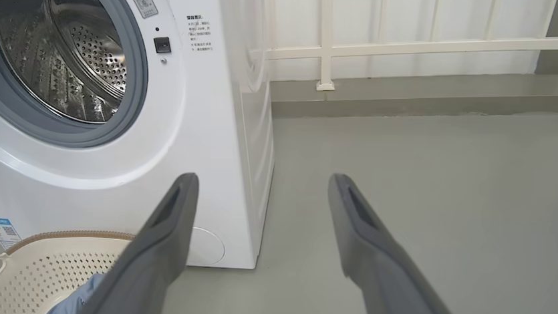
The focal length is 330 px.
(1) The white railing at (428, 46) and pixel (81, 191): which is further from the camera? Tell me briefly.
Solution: My answer is the white railing at (428, 46).
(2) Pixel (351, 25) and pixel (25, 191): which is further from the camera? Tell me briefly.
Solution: My answer is pixel (351, 25).
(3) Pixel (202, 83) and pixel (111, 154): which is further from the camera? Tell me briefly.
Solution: My answer is pixel (111, 154).
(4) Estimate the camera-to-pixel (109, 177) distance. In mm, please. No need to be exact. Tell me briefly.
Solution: 579 millimeters or so.
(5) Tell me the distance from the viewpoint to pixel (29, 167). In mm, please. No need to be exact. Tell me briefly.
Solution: Approximately 578 millimeters.
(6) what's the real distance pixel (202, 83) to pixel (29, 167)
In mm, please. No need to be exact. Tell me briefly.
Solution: Just about 398 millimeters.
